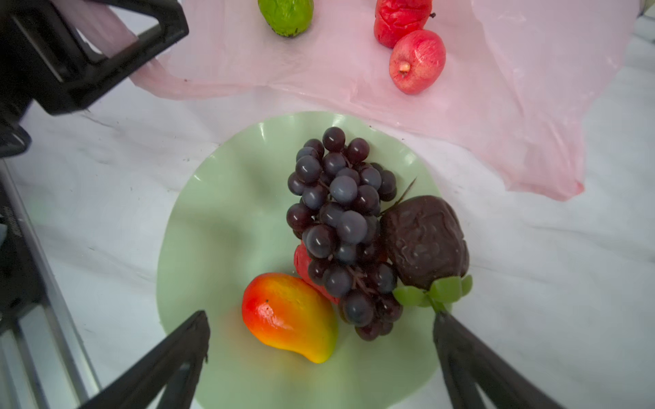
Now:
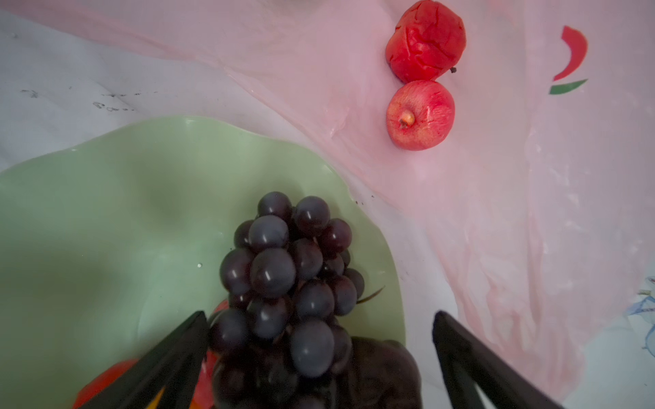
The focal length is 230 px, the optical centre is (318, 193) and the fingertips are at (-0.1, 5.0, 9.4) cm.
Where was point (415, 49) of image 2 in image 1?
[391, 19]
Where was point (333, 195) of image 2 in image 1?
[354, 130]
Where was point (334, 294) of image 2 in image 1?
[359, 173]
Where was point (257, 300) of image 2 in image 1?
[306, 188]
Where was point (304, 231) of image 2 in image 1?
[330, 148]
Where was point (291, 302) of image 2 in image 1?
[326, 186]
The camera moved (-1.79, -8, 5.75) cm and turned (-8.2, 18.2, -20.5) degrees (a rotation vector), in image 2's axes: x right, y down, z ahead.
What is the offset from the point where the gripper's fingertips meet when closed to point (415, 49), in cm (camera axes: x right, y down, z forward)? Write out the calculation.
Match in image 1: (391, 19)
Lens distortion: small, but non-square pixels can throw off triangulation
Depth by eye ≈ 21.5 cm
Right of the camera ≈ 9.1 cm
Down from the camera ≈ -12.7 cm
From the fingertips = (right, down, depth) - fingertips = (9.1, -12.7, 21.5) - (-0.1, 5.0, 9.4) = (9.2, -17.7, 12.1) cm
Would the fingertips close on that exact spot? no
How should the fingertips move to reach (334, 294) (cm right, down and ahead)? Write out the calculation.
Match in image 1: (359, 173)
Lens distortion: small
Corrected for the turn = (359, 173) rotated by (8.2, -18.2, 20.5) degrees = (297, 143)
Parallax in y = 143 - 294 = -151 px
Pixels from centre = 143 - 193 = -50 px
Depth = (focal length × move down - pixels from centre × move ahead) / parallax = (230 × (-8) - (-50) × 5.75) / (-151) = (-1840 - (-287.5)) / (-151) = -1552.5 / (-151) = 10.3 cm
Right of the camera ≈ 0.7 cm
Down from the camera ≈ 4.2 cm
From the fingertips = (right, down, depth) - fingertips = (0.7, 4.2, 10.3) - (-0.1, 5.0, 9.4) = (0.8, -0.8, 0.9) cm
Would the fingertips close on that exact spot? maybe
